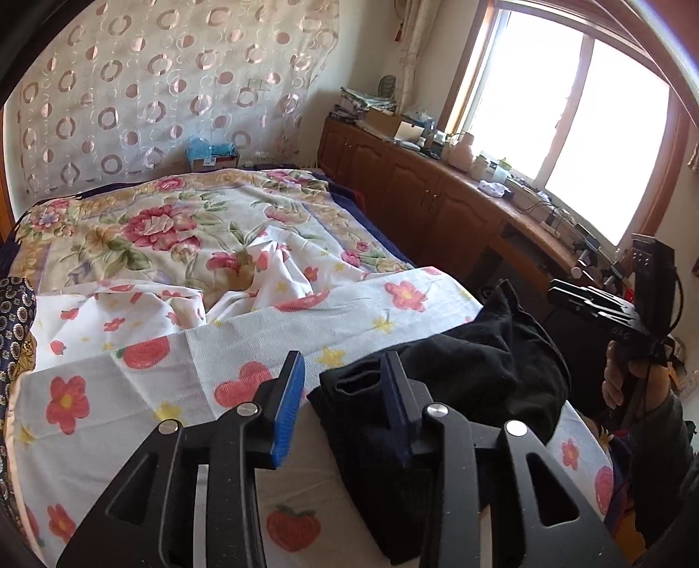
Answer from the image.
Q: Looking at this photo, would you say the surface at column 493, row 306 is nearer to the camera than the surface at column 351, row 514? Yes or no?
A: No
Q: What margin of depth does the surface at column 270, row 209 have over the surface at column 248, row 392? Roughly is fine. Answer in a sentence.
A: In this image, the surface at column 270, row 209 is behind the surface at column 248, row 392 by roughly 28 in.
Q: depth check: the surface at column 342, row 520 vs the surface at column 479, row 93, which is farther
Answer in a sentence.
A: In this photo, of the surface at column 342, row 520 and the surface at column 479, row 93, the more distant one is the surface at column 479, row 93.
